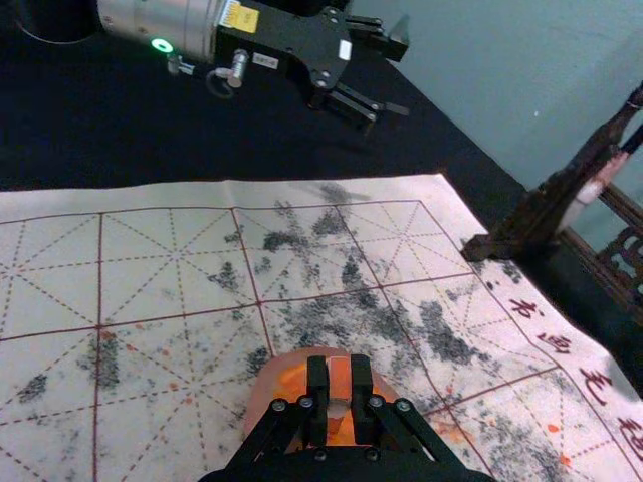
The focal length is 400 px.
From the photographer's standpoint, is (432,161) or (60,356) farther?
(432,161)

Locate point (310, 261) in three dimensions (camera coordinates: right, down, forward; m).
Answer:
(-0.006, 0.016, 0.315)

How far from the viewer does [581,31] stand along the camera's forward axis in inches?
16.03

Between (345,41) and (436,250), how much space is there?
0.627ft

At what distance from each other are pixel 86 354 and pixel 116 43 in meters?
0.438

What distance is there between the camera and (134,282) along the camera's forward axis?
263mm

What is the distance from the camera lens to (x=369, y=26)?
31.7 centimetres

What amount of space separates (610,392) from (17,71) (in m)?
0.602

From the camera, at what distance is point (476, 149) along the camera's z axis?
52.5 cm

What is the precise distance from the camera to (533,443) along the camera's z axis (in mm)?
237

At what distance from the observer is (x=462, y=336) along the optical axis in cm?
29.3

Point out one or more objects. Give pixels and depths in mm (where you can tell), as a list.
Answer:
- small block [341,377]
- dish [263,395]: 217 mm

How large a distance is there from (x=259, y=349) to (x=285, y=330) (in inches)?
0.88

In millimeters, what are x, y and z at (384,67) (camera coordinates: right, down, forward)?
(111, -296, 672)

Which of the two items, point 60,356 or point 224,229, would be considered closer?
point 60,356

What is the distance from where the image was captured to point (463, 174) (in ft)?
1.539

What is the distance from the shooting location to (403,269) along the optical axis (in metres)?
0.332

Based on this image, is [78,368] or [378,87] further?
[378,87]
